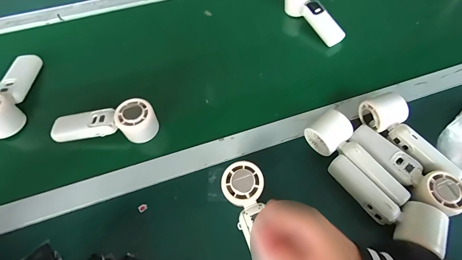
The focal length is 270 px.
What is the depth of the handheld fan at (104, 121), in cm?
43.7
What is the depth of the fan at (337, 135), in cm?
40.7
